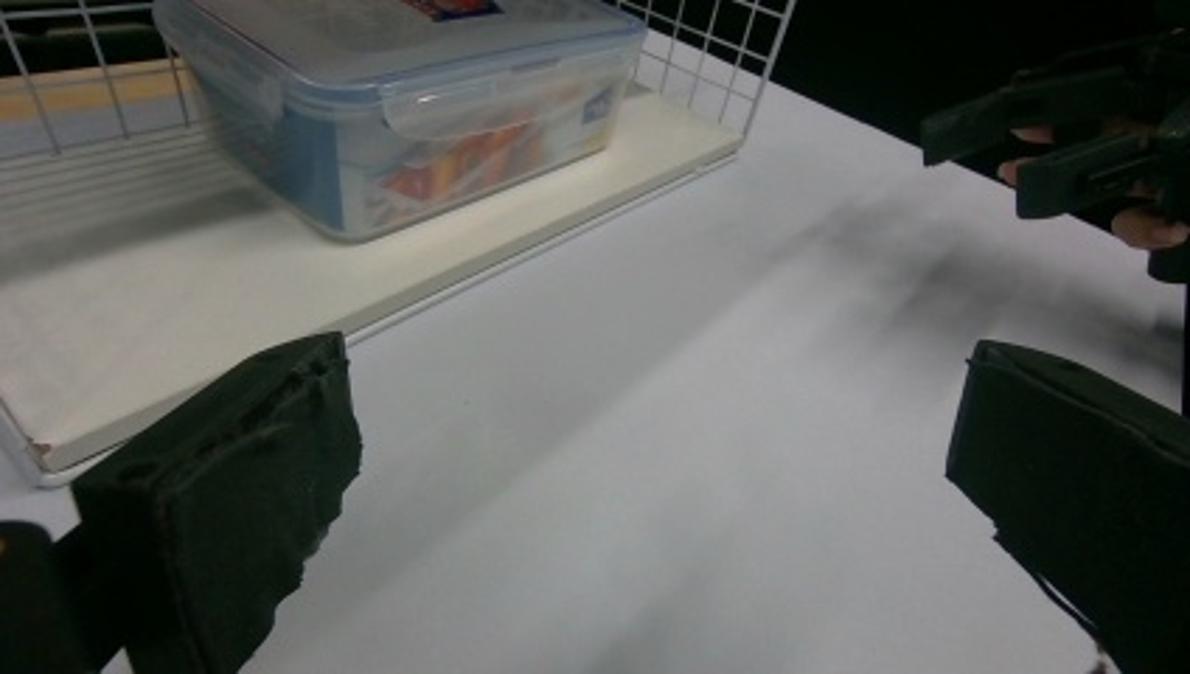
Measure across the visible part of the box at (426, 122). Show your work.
True span ≈ 19.3 cm
Edges: (211, 122), (613, 122)
Span in the image = 613 - 211 = 402 px
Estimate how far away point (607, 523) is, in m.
0.194
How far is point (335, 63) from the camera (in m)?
0.215
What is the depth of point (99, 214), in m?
0.235
